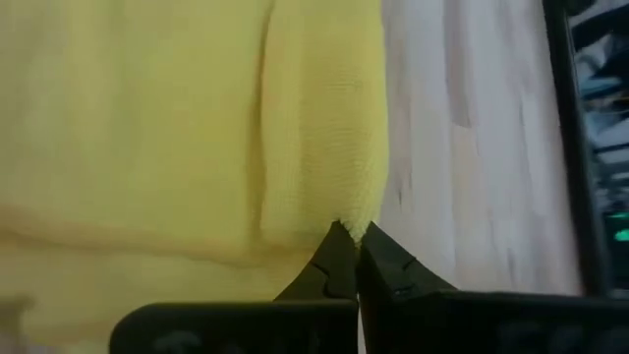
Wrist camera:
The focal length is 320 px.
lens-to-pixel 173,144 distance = 12 centimeters
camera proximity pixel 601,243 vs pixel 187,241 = Pixel 187,241
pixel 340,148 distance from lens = 11 centimeters
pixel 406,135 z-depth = 21 centimeters
